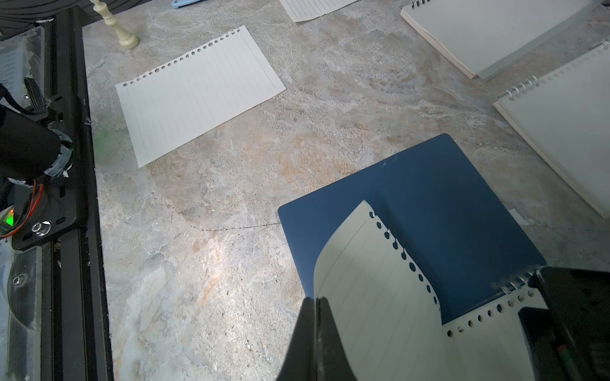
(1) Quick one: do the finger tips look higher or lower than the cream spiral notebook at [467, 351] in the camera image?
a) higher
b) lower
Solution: a) higher
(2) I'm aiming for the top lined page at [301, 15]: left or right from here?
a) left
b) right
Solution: a) left
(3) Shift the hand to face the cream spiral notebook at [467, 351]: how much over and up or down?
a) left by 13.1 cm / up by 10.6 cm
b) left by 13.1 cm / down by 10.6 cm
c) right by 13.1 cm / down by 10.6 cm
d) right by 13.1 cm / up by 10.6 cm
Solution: c) right by 13.1 cm / down by 10.6 cm
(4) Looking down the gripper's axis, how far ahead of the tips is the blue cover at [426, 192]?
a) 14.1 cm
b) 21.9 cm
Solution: a) 14.1 cm
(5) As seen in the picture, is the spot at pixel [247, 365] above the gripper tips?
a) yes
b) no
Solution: b) no
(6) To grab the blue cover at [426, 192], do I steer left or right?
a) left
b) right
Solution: b) right
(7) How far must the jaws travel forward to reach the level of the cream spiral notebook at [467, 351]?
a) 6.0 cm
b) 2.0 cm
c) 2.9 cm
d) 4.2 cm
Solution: d) 4.2 cm
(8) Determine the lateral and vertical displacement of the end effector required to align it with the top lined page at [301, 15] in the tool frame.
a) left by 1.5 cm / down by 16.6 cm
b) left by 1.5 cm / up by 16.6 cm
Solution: b) left by 1.5 cm / up by 16.6 cm
